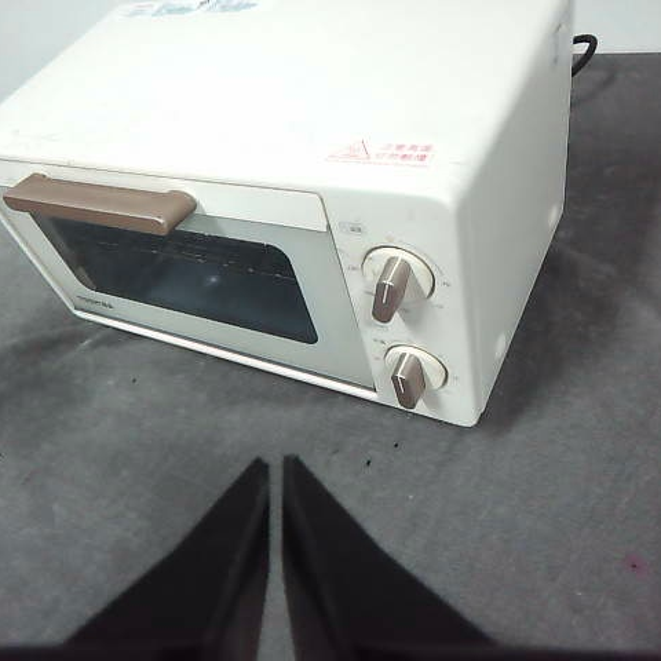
1. Report fingertip-to-tan handle range.
23.7 cm.
